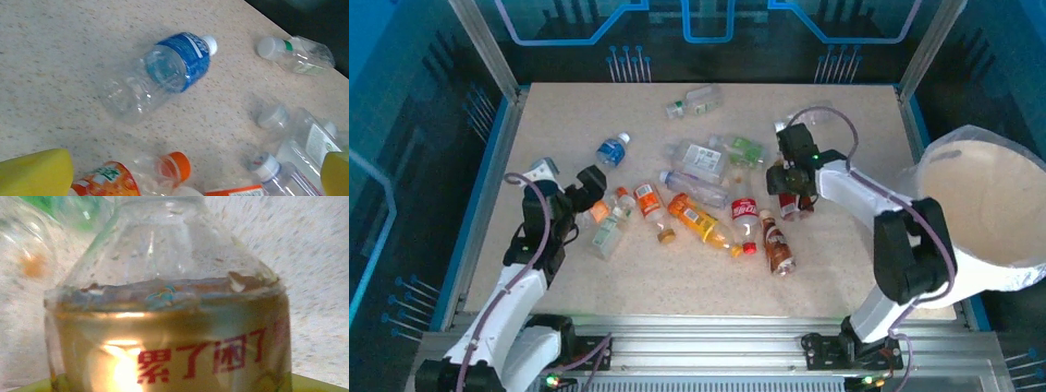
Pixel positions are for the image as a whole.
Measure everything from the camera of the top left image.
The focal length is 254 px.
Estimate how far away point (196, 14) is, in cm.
42.5
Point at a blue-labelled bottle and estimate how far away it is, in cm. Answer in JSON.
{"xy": [176, 61], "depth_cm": 26.1}
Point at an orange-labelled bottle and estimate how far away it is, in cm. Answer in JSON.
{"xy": [108, 195], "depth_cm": 17.2}
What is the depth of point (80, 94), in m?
0.26
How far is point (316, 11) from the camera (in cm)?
53.4
